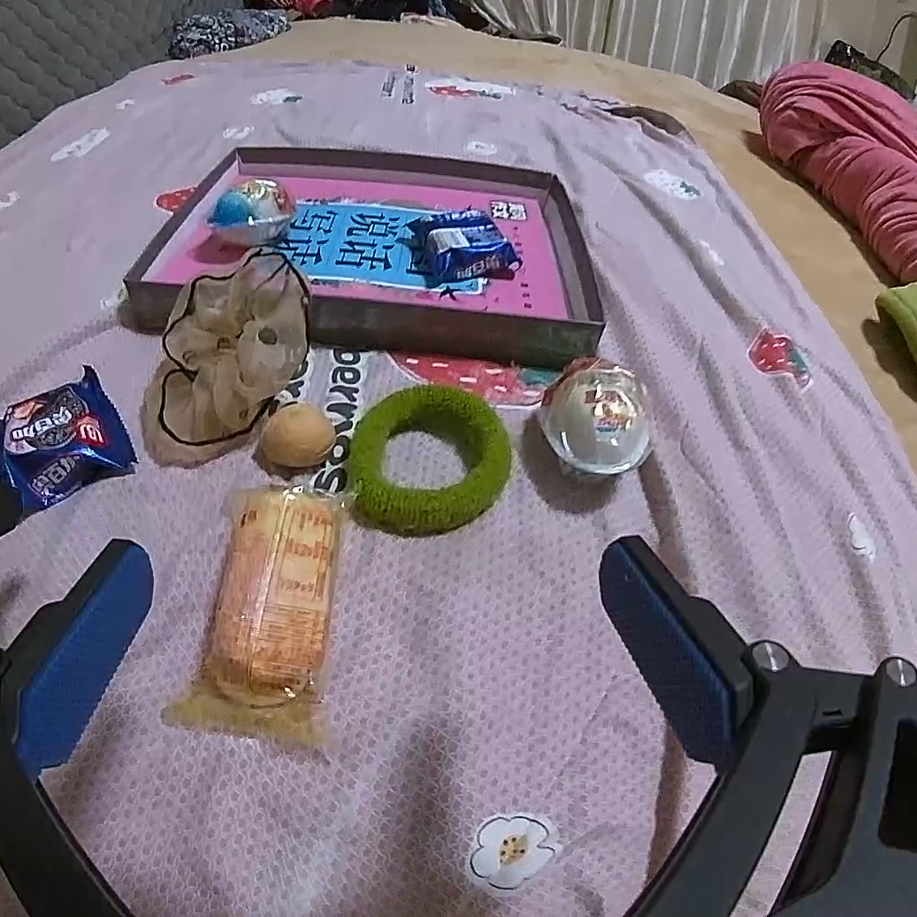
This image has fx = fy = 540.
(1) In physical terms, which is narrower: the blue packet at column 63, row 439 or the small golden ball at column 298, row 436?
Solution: The small golden ball.
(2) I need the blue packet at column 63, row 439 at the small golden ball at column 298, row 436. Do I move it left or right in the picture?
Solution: Right.
